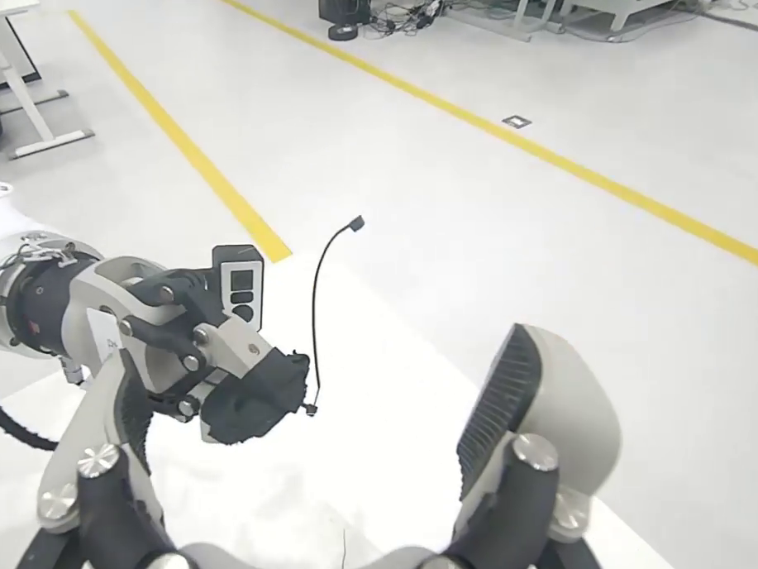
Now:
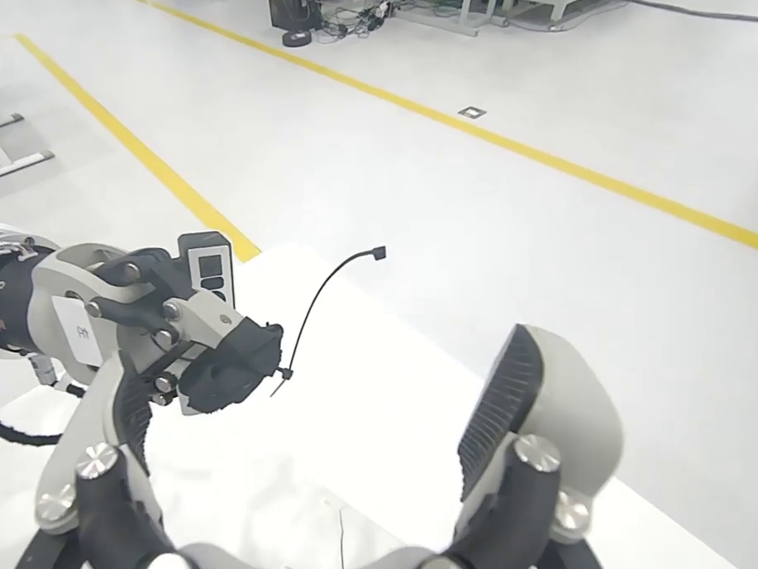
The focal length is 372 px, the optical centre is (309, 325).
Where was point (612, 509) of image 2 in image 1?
[627, 563]
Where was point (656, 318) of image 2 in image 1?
[691, 355]
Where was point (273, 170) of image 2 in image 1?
[306, 166]
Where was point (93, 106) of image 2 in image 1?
[136, 87]
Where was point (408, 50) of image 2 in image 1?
[456, 52]
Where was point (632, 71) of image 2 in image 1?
[693, 90]
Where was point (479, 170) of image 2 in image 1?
[517, 183]
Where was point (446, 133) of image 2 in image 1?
[487, 141]
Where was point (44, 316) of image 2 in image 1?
[77, 326]
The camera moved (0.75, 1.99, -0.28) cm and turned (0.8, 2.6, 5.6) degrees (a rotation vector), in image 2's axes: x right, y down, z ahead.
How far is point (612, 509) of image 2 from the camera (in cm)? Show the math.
In image 1: (627, 563)
Lens distortion: small
Corrected for the turn = (627, 563) rotated by (-0.8, -2.6, -5.6) degrees = (622, 531)
Shift in y = 531 - 509 = 22 px
Pixels from centre = 531 - 325 = 206 px
Depth = (focal length × move down - pixels from centre × move ahead) / shift = (372 × 1.99 - 206 × (-0.28)) / 22 = (740.28 - (-57.68)) / 22 = 797.96 / 22 = 36.3 cm
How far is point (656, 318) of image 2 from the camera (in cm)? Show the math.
In image 1: (691, 355)
Lens distortion: small
Corrected for the turn = (691, 355) rotated by (-0.8, -2.6, -5.6) degrees = (659, 324)
Shift in y = 324 - 318 = 6 px, too small to triangulate
Estimated depth ≈ 128.2 cm
